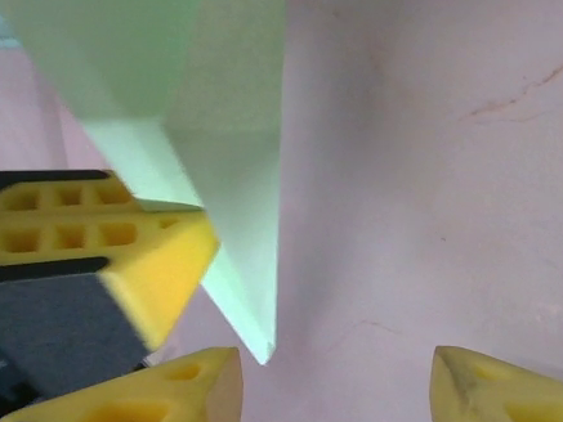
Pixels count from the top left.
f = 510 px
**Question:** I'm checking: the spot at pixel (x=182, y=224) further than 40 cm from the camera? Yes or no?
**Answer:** no

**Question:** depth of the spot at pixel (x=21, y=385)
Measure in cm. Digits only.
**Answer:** 15.7

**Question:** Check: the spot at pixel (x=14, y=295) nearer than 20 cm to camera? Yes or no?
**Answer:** yes

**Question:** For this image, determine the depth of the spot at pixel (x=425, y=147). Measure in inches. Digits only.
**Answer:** 5.6

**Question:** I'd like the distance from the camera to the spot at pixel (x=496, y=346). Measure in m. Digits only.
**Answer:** 0.134

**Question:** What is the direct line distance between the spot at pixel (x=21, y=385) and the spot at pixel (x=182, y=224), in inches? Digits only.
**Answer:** 2.6

